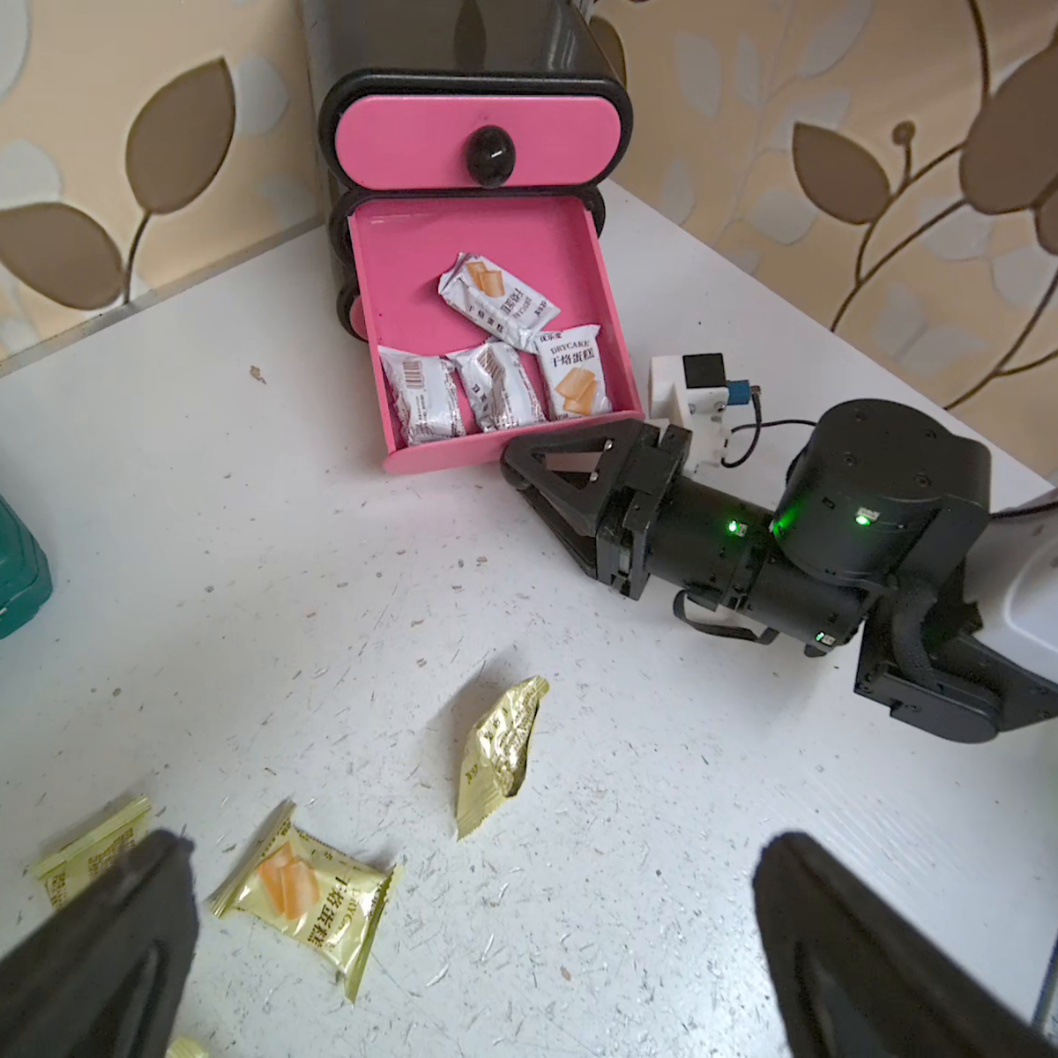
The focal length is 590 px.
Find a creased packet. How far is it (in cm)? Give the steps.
Location: (303, 887)
Opposite edges: (248, 855), (375, 935)
Apparent size = √((375 - 248)² + (935 - 855)²) = 150 px
Physical size ≈ 7.1 cm
Distance from the camera = focal length · physical size / apparent size = 590 · 7.1 / 150 = 27.9 cm
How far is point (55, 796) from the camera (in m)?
0.30
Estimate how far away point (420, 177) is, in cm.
37.0
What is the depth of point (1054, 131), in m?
0.45
